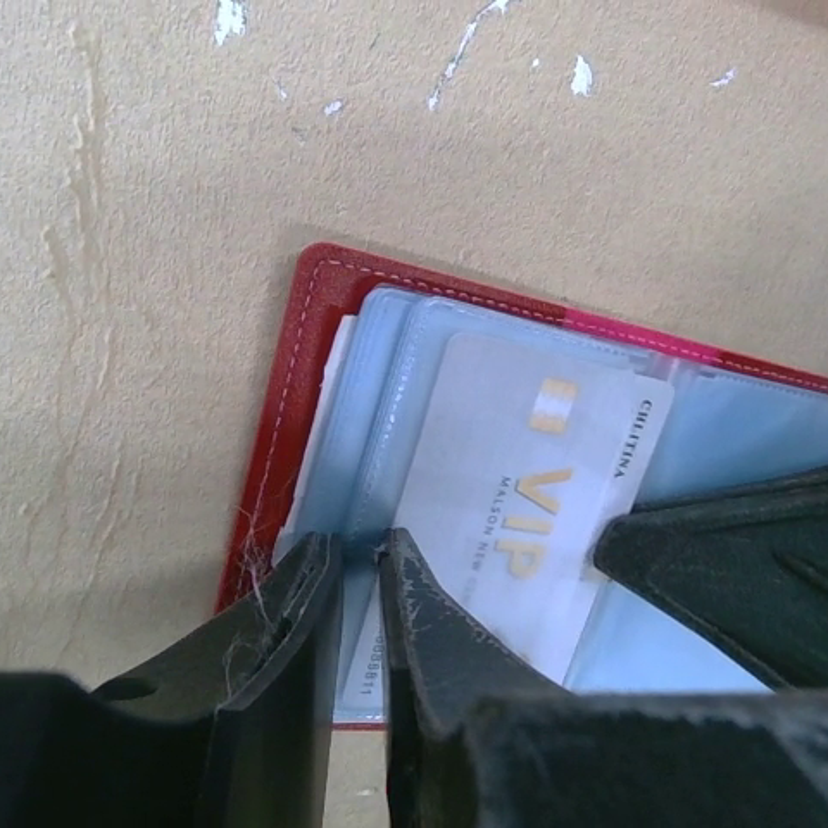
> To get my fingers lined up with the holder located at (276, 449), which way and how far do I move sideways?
Left 1.6 centimetres.
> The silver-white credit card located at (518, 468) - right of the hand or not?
Yes.
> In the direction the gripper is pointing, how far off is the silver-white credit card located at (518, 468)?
Approximately 1.9 centimetres.
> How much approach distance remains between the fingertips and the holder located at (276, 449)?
Approximately 1.4 centimetres.
